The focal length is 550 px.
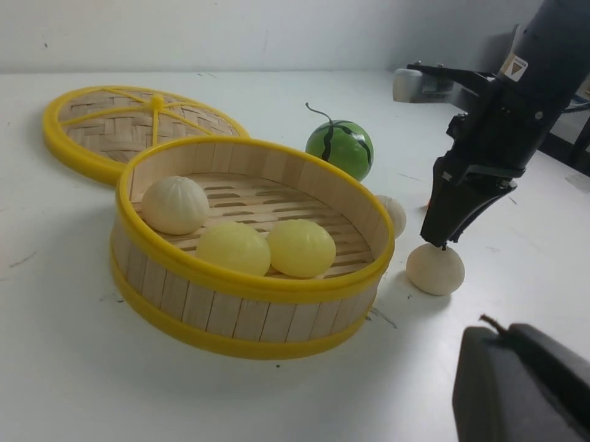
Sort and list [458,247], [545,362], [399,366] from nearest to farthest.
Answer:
[545,362]
[399,366]
[458,247]

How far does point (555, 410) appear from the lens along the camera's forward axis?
0.287 ft

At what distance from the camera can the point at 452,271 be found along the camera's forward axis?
49.1cm

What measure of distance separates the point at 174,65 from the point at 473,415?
0.816m

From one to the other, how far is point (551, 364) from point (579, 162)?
3.535 feet

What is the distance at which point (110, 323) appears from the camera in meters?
0.377

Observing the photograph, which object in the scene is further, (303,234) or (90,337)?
(303,234)

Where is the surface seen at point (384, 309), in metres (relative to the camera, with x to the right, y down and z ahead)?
(0.074, 0.074, 0.462)

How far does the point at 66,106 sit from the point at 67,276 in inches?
10.11

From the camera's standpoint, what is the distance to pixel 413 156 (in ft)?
2.559

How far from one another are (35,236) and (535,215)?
0.577m

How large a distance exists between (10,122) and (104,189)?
15.6 centimetres

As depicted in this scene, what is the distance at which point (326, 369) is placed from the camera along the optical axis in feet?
1.277

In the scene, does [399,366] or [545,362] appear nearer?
[545,362]

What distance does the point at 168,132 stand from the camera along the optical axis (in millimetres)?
581

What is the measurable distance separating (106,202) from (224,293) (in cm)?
19.9

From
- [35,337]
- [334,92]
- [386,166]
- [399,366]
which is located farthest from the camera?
[334,92]

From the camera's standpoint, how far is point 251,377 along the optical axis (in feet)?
1.205

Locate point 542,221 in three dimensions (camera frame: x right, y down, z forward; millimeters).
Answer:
(305, 1, 696)

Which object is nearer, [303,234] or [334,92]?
[303,234]

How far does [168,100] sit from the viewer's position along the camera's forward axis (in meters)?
0.656

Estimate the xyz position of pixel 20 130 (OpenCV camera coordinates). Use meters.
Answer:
(-0.283, -0.093, 0.570)

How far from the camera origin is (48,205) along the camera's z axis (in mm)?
471
